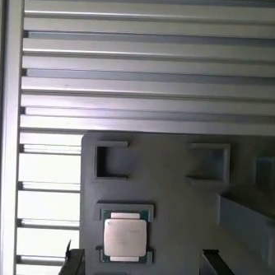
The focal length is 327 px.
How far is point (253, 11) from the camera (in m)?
0.33
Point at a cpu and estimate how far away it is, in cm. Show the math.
Location: (125, 237)
Edges: (125, 212), (125, 262)
Apparent size = 262 − 212 = 50 px
Actual size ≈ 5.0 cm
Distance = focal length × actual size / apparent size = 327 × 5.0 / 50 = 32.7 cm
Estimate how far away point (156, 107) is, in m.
0.34
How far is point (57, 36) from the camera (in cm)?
33.9
